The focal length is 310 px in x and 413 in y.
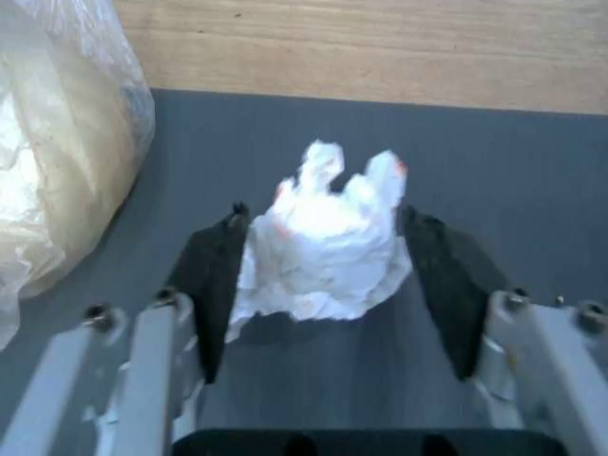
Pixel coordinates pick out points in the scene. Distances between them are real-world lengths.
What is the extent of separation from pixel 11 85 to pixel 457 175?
0.584 feet

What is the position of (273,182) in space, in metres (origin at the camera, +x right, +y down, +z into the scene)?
(-0.016, -0.015, 0.143)

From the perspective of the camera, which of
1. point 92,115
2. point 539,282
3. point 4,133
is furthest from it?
point 539,282

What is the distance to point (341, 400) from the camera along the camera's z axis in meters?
0.111

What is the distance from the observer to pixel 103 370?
70 mm

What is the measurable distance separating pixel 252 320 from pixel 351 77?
11.7cm

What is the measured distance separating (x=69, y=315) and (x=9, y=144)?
0.157 feet

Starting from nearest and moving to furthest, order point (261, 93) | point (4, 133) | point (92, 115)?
point (4, 133), point (92, 115), point (261, 93)

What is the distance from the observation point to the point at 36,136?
97 mm

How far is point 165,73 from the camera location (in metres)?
0.162

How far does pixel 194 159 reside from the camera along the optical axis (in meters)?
0.143

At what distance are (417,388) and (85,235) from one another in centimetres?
13.3

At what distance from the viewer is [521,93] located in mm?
186

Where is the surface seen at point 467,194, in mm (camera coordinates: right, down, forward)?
(79, -12, 152)

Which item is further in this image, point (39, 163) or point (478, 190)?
point (478, 190)

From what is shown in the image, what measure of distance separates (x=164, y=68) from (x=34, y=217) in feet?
0.297

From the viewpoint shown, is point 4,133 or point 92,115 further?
point 92,115

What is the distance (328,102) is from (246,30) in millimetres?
63

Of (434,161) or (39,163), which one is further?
(434,161)

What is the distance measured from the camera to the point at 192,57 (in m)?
0.169

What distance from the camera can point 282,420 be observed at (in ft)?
0.352

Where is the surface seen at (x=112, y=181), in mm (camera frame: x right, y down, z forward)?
(-78, -14, 123)

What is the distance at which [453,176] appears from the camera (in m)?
0.155
